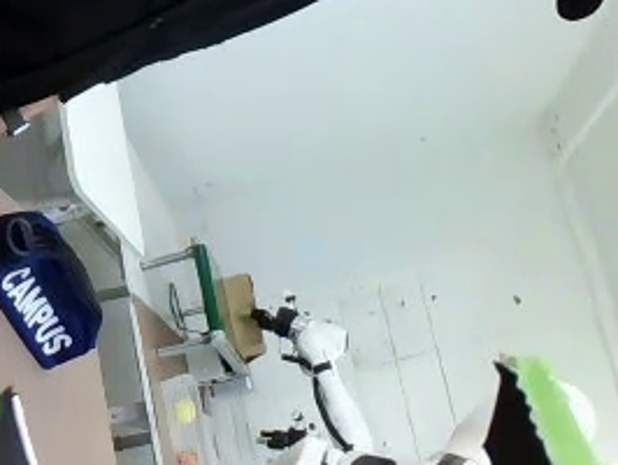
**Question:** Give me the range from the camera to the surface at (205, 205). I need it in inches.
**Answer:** The surface at (205, 205) sits about 149.3 in away.

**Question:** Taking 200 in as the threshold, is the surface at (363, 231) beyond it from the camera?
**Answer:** No

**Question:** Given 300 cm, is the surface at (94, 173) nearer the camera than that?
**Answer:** Yes

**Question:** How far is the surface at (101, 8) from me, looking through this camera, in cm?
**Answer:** Close to 73.0 cm.

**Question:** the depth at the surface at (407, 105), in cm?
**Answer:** Depth: 363.4 cm.

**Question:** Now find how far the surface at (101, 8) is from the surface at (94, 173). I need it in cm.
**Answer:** I get 88.6 cm.

